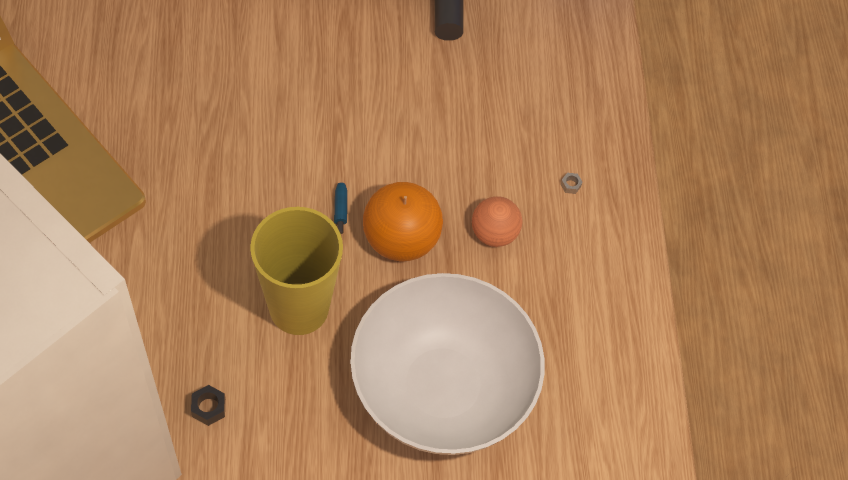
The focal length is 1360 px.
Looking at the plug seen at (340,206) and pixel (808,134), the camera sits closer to the plug seen at (340,206).
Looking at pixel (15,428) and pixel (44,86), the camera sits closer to pixel (15,428).
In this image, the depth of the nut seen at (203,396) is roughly 42.2 in.
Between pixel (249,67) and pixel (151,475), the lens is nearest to pixel (151,475).
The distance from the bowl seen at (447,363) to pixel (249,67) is 13.3 in.
